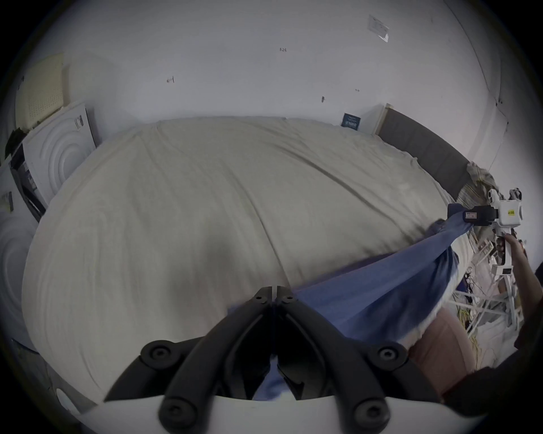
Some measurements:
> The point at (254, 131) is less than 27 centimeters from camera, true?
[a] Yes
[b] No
b
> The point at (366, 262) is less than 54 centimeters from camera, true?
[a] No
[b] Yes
b
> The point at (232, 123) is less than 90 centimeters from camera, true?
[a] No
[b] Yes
b
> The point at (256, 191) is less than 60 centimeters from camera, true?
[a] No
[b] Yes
b
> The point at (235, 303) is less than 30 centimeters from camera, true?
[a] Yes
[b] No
a
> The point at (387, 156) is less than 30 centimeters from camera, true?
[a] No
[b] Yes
a
